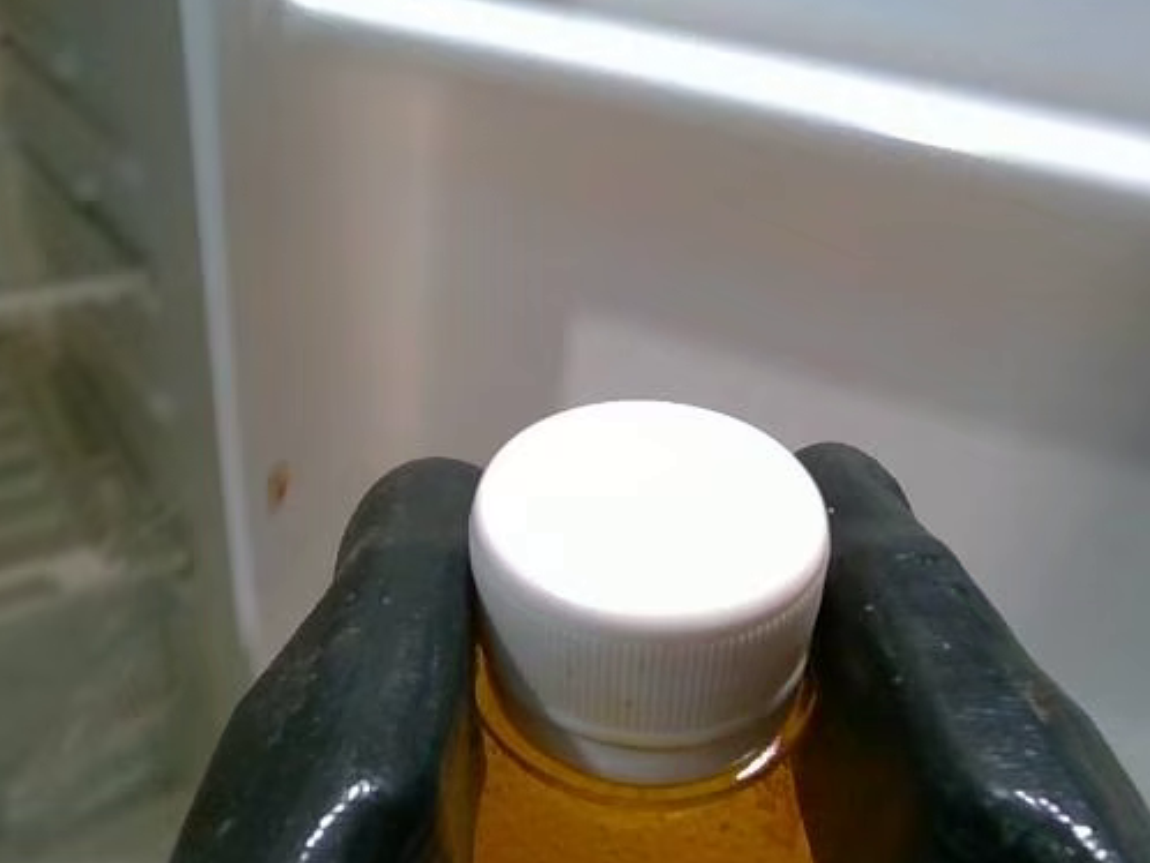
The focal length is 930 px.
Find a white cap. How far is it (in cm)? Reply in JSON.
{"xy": [652, 534], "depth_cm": 7.0}
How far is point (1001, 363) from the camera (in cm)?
25.0
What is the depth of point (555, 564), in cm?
6.8
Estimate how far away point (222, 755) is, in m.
0.061
